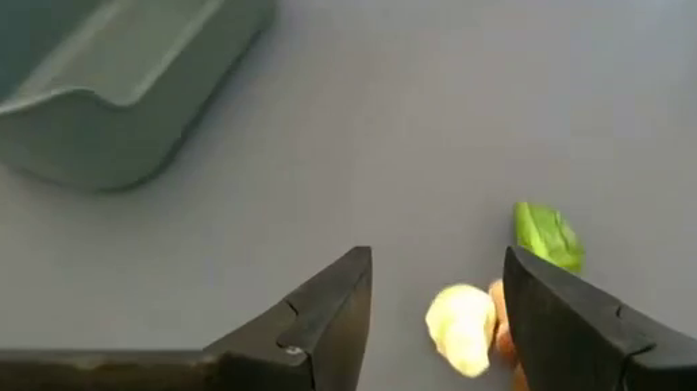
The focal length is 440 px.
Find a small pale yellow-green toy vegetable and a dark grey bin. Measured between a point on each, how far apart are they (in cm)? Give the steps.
Small pale yellow-green toy vegetable: at (461, 313), depth ~ 16.5 cm
Dark grey bin: at (110, 26), depth ~ 29.9 cm
Gap across the image ~ 27.5 cm
Depth gap = 29.9 - 16.5 = 13.4 cm
Total distance = sqrt(gap across the image**2 + depth gap**2) = sqrt(27.5**2 + 13.4**2) = 30.6 cm
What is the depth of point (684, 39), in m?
0.265
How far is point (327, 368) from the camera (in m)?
0.064
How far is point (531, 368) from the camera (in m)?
0.087
